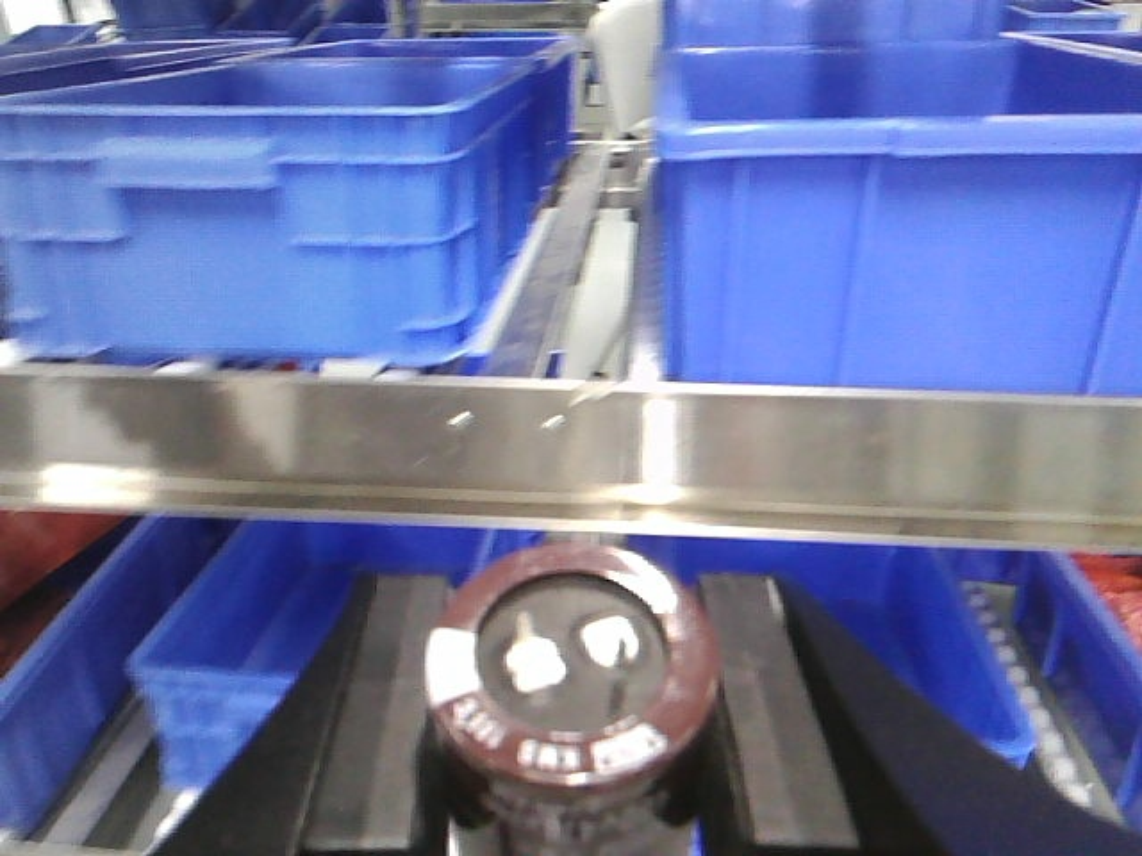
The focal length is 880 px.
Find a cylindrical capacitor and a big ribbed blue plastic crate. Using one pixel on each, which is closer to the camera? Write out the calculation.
Cylindrical capacitor: pixel (573, 658), depth ≈ 9.0 cm
Big ribbed blue plastic crate: pixel (894, 596), depth ≈ 100.5 cm
Comparison: 9.0 < 100.5
Closer to the camera: cylindrical capacitor
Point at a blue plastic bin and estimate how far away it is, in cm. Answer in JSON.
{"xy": [68, 685], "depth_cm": 92.0}
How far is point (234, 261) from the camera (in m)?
0.543
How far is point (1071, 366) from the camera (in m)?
0.498
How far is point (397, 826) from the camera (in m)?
0.073
